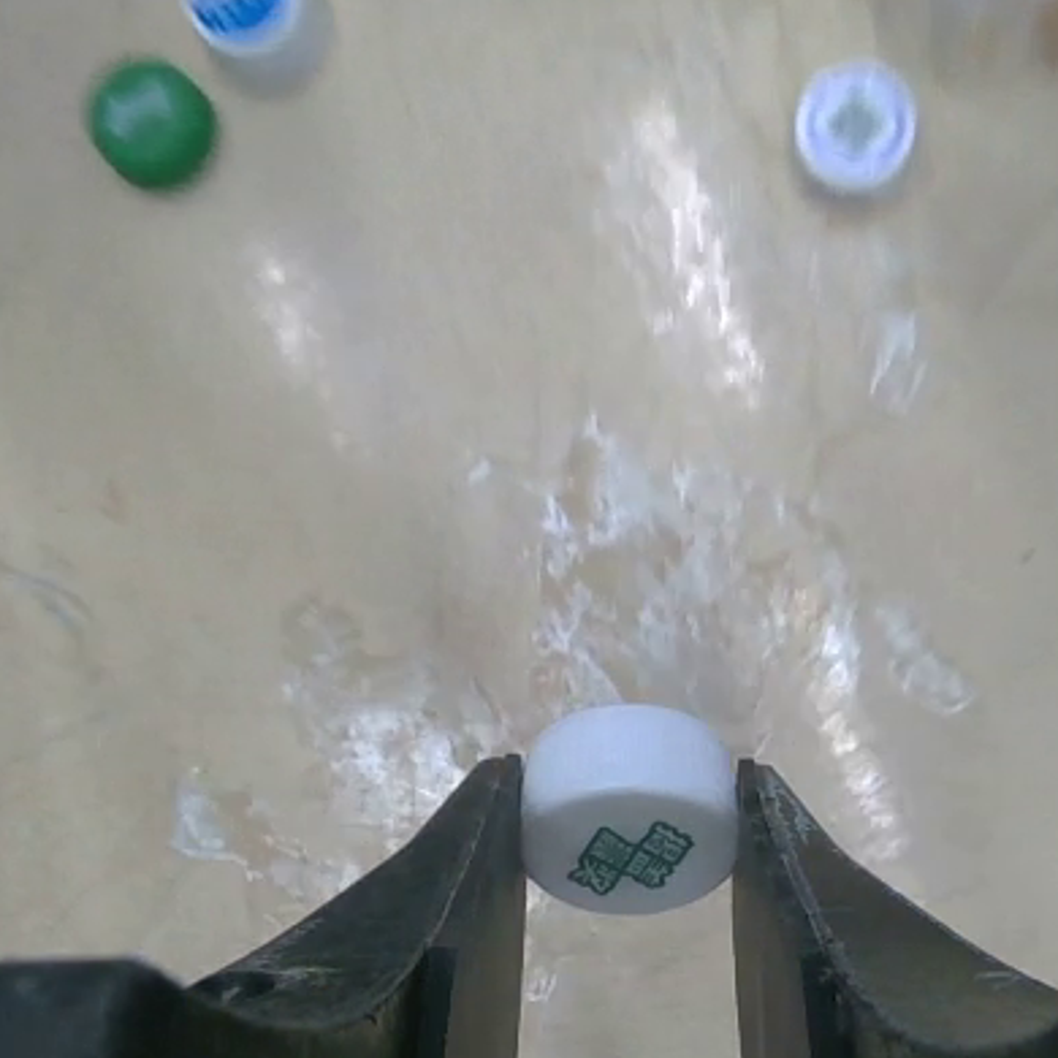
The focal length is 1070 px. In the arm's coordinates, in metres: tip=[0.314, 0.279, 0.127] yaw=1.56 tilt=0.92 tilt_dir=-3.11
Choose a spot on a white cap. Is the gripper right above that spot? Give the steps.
White cap: at (630, 785)
Going straight down, the gripper lands at: (632, 787)
Offset right in the image: about 0.002 m
Offset up in the image: about 0.002 m
Image right, in the arm's axes = (cos(yaw), sin(yaw)) = (cos(1.56), sin(1.56)) = (0.011, 1.000)
Image up, in the arm's axes = (-sin(yaw), cos(yaw)) = (-1.000, 0.011)
Move = offset right * image right + offset up * image up = 0.002 * (0.011, 1.000) + 0.002 * (-1.000, 0.011) = (-0.002, 0.002) m
Goal = tip + move = (0.314, 0.279) + (-0.002, 0.002) = (0.312, 0.281) m
Distance to move = sqrt((-0.002)^2 + 0.002^2) = 0.003 m
Lined up (within 0.02 m)? 0.003 < 0.02, so yes
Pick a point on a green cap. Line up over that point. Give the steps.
Green cap: at (147, 115)
Going straight down, the gripper lands at: (632, 787)
Offset right in the image: about -0.127 m
Offset up in the image: about 0.157 m
Image right, in the arm's axes = (cos(yaw), sin(yaw)) = (cos(1.56), sin(1.56)) = (0.011, 1.000)
Image up, in the arm's axes = (-sin(yaw), cos(yaw)) = (-1.000, 0.011)
Move = offset right * image right + offset up * image up = -0.127 * (0.011, 1.000) + 0.157 * (-1.000, 0.011) = (-0.158, -0.125) m
Goal = tip + move = (0.314, 0.279) + (-0.158, -0.125) = (0.156, 0.154) m
Distance to move = sqrt((-0.158)^2 + (-0.125)^2) = 0.201 m
Lined up before moving (within 0.02 m)? 0.201 >= 0.02, so no
